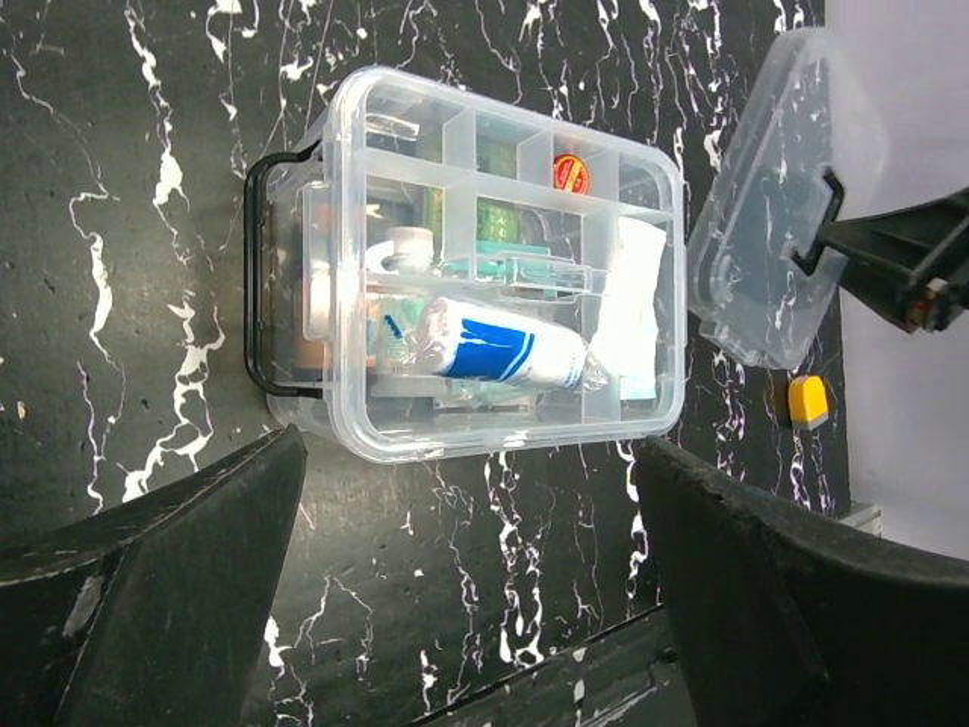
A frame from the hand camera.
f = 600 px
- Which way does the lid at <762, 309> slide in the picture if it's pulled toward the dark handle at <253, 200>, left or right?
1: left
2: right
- 1
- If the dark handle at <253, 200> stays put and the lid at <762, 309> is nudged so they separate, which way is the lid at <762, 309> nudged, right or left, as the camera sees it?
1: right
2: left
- 1
